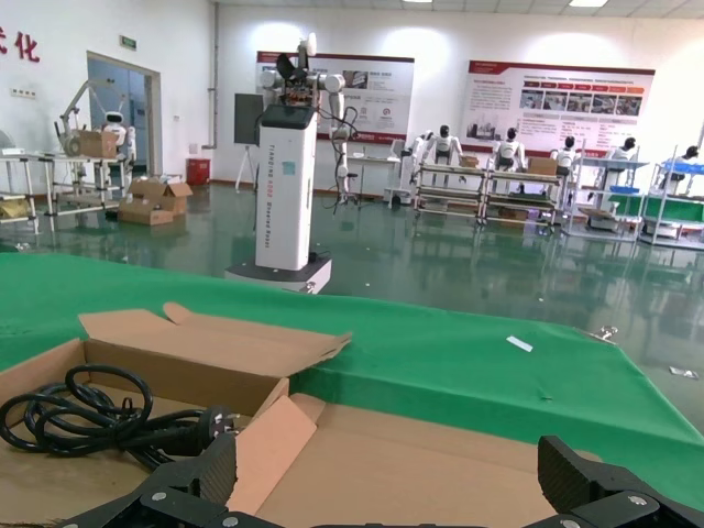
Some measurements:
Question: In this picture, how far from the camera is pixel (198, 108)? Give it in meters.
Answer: 6.82

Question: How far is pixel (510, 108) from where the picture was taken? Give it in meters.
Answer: 6.13

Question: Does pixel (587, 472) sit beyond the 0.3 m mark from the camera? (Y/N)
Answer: N

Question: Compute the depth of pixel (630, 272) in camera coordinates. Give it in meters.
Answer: 4.15

